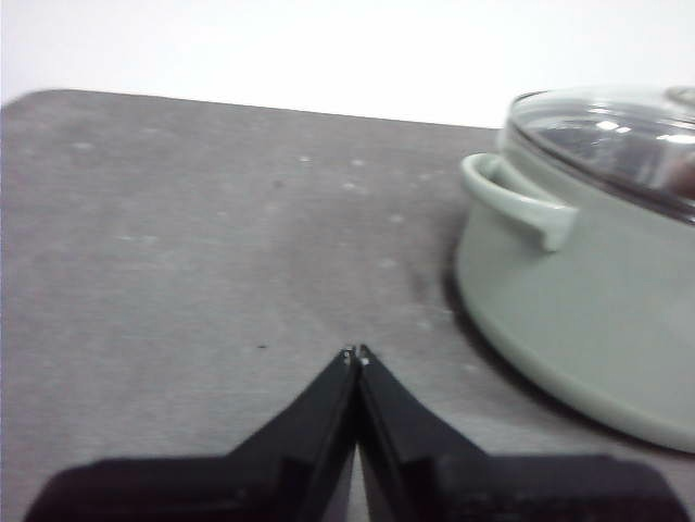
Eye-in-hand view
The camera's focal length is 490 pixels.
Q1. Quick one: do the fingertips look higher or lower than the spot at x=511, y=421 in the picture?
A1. higher

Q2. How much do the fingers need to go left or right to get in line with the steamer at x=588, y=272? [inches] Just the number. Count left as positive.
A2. -4.4

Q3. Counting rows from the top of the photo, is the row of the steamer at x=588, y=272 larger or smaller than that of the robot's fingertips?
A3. smaller

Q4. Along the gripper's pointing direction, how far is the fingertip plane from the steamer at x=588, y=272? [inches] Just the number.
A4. 4.3

